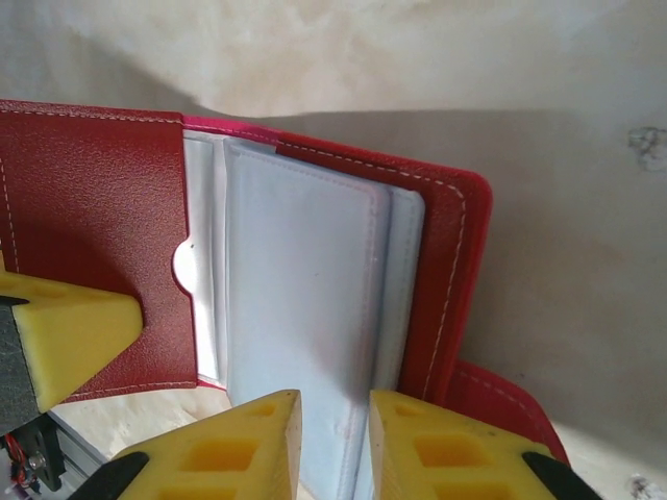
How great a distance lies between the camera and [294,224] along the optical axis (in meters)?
0.102

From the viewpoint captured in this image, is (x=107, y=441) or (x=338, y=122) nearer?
(x=338, y=122)

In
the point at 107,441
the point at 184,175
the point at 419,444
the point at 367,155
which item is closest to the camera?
the point at 419,444

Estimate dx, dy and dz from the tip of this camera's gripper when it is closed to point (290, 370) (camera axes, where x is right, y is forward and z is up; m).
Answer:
(-0.013, 0.022, 0.003)

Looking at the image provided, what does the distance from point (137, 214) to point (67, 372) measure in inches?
2.12

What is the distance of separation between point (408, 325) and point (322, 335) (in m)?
0.022

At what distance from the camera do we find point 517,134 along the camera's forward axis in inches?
3.24

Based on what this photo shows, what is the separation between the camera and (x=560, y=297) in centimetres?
8.6

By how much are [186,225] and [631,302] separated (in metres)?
0.124

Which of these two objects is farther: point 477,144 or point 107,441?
point 107,441

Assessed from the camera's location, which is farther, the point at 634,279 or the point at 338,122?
the point at 338,122

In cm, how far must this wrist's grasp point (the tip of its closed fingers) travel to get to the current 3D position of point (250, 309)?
4.4

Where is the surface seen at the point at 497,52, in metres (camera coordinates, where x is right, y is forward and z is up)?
(0.032, 0.080, 0.040)

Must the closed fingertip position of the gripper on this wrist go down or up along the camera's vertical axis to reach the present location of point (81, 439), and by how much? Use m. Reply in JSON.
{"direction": "down", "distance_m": 0.092}

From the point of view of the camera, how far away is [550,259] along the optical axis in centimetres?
8.5

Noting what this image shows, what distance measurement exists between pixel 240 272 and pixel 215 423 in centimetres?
5.6

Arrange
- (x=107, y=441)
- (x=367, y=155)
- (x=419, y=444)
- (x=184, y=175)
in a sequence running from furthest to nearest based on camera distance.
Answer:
(x=107, y=441)
(x=184, y=175)
(x=367, y=155)
(x=419, y=444)

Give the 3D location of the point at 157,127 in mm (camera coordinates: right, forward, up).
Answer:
(-55, 127, 39)

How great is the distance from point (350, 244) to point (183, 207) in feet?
0.233

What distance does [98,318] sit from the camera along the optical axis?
13.2cm

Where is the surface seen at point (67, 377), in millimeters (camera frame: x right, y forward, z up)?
(-83, 126, -38)

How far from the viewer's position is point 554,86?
0.251ft

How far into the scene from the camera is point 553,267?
85mm

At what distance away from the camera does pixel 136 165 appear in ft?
0.424

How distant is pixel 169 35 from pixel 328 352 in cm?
10.9

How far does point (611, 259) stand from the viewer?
0.079 metres

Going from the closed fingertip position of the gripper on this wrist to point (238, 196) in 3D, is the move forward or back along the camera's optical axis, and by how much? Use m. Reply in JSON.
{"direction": "forward", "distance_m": 0.023}
